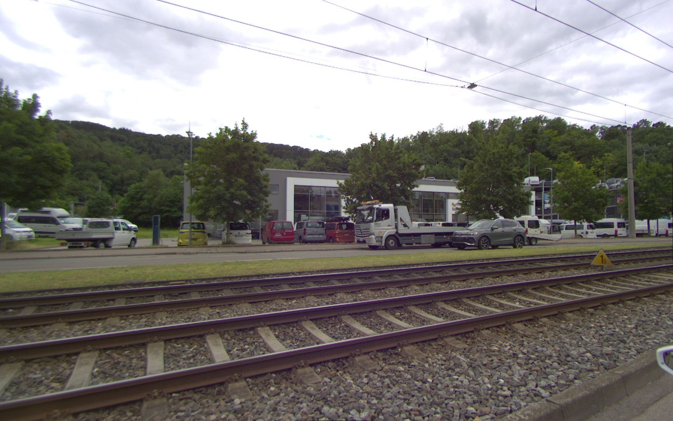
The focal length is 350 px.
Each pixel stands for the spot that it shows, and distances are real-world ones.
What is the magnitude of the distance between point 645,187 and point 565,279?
1767 inches

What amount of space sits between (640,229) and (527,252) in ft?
132

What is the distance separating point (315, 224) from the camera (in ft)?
88.1

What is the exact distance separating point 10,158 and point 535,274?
22.3m

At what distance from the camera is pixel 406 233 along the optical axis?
66.0ft

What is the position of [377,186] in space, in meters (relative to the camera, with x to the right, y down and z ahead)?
(2.64, -1.74, 23.82)

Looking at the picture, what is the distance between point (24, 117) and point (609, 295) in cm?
2422

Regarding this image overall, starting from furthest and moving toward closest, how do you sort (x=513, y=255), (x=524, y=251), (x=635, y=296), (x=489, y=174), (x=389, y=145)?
(x=489, y=174), (x=389, y=145), (x=524, y=251), (x=513, y=255), (x=635, y=296)

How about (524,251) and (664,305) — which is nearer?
(664,305)

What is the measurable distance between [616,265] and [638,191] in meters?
39.5

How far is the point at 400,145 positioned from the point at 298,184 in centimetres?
1871

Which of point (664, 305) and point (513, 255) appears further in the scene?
point (513, 255)

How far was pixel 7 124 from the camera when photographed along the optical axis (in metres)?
16.0

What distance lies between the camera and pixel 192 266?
8655mm

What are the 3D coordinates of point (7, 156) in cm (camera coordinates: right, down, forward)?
(-1556, -256, 1620)

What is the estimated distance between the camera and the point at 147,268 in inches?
326

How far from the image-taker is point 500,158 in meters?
29.4

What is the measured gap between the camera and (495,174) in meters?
28.9

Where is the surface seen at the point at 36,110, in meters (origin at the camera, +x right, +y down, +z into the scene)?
(-15.37, -5.00, 17.57)

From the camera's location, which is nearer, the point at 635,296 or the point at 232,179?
the point at 635,296

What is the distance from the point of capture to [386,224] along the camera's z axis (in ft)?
64.2

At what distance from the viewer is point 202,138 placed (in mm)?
21074

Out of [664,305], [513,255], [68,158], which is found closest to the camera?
[664,305]
